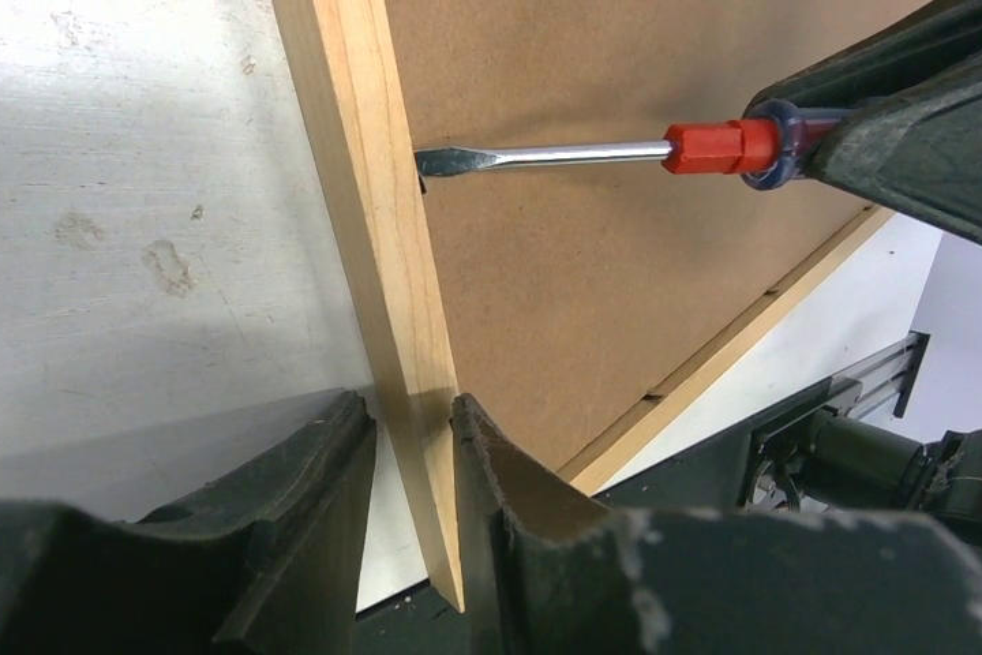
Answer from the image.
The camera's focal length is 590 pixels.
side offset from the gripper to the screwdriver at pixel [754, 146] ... right: 79 millimeters
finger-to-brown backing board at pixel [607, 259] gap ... 89 millimeters
